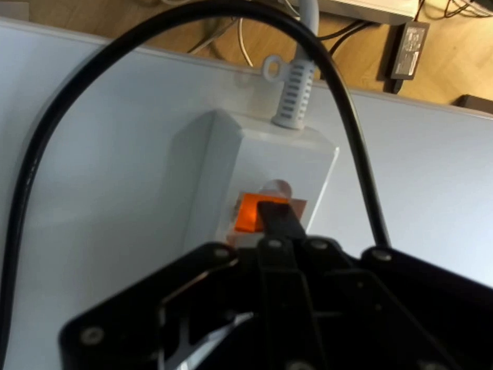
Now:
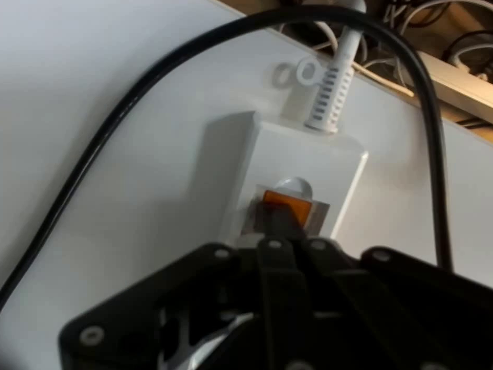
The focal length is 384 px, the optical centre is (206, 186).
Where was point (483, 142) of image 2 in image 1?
[394, 101]
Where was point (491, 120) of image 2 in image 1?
[371, 19]
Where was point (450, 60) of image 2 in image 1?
out of view
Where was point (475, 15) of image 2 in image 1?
out of view
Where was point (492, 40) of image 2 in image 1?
out of view
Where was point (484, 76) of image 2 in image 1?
out of view
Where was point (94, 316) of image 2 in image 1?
on the gripper
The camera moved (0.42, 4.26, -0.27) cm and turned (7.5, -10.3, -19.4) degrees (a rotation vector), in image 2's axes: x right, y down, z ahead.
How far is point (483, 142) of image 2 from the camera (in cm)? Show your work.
Same point in image 1: (394, 101)
Lens distortion: small
Corrected for the turn = (394, 101) rotated by (-7.5, 10.3, 19.4) degrees = (497, 231)
Disparity in y = 231 - 142 = 89 px
Pixels from centre = 231 - 186 = 45 px
Depth = (focal length * move down - pixels from centre * move ahead) / disparity = (384 * 4.26 - 45 * (-0.27)) / 89 = (1635.84 - (-12.15)) / 89 = 1647.99 / 89 = 18.5 cm
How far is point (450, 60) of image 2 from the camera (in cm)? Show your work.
Same point in image 1: out of view, so can't triangulate
Estimated depth ≈ 79.6 cm
